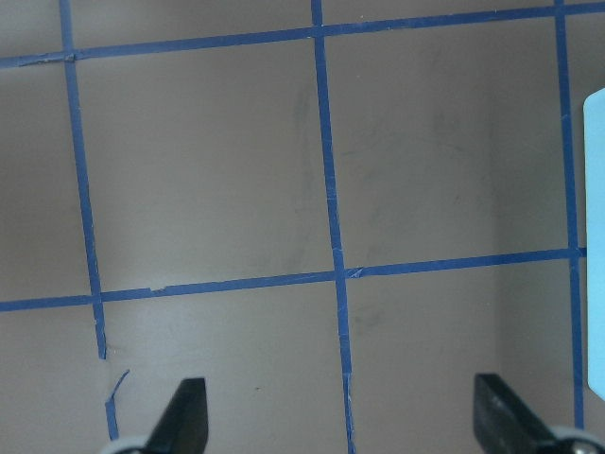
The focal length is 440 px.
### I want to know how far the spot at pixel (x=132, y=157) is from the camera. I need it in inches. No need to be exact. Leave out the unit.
17

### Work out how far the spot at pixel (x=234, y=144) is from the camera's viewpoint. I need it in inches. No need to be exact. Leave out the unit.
17

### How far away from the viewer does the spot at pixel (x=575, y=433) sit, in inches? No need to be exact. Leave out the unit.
18

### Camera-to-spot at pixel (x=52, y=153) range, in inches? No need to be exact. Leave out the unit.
17

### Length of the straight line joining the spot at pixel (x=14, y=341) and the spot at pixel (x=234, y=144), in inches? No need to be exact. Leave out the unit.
12

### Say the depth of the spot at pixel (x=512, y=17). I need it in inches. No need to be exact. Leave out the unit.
17

